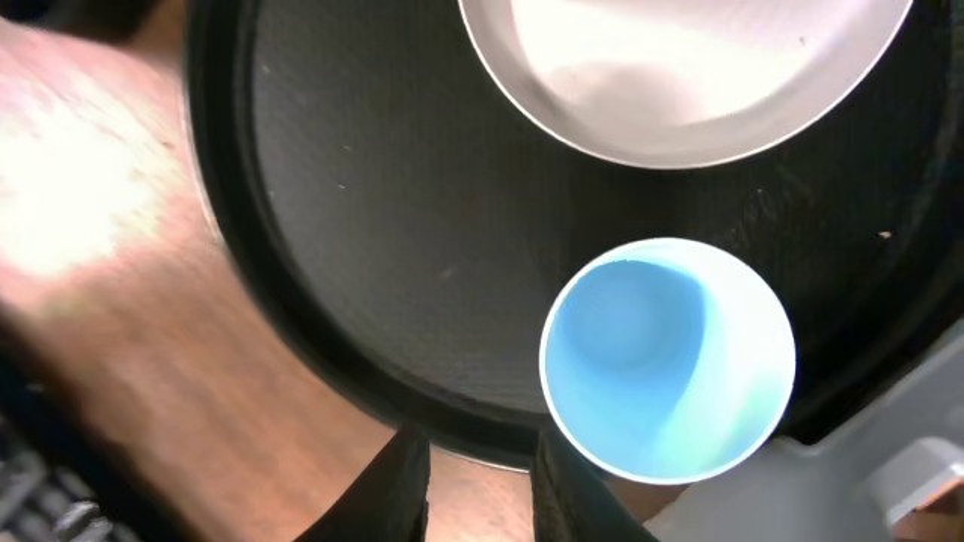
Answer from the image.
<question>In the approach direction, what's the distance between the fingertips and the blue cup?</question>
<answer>Something like 11.6cm.</answer>
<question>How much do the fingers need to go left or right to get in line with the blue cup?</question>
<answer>Roughly 8.6cm right.</answer>
